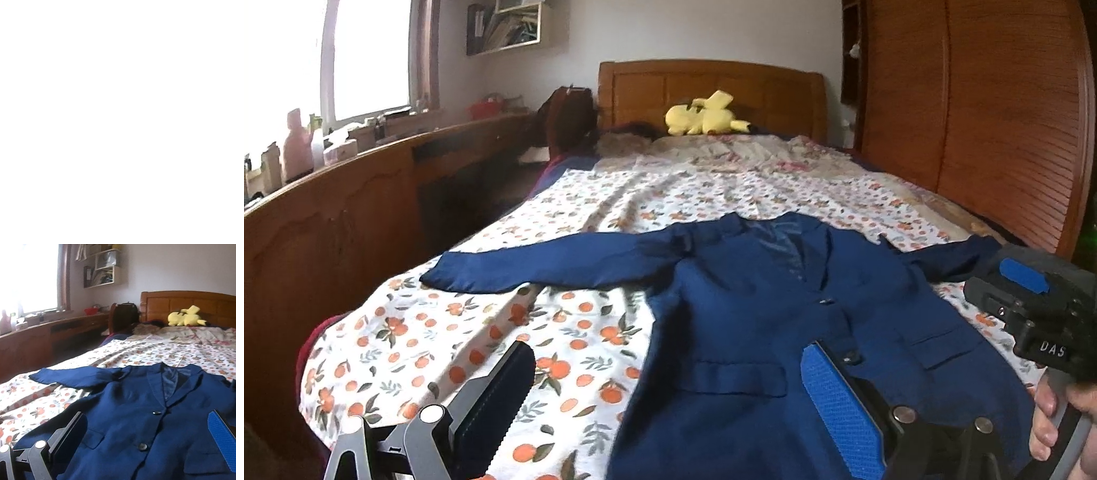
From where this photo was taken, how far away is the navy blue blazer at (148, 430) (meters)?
0.29 metres
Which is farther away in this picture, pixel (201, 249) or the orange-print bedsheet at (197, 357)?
pixel (201, 249)
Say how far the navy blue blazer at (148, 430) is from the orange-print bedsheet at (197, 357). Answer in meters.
0.61 metres
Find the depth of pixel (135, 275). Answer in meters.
1.99 metres
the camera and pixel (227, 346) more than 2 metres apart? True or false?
false
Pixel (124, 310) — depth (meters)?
1.59 metres
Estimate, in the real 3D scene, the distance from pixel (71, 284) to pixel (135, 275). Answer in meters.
0.97 metres
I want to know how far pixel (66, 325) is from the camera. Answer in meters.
1.53 metres
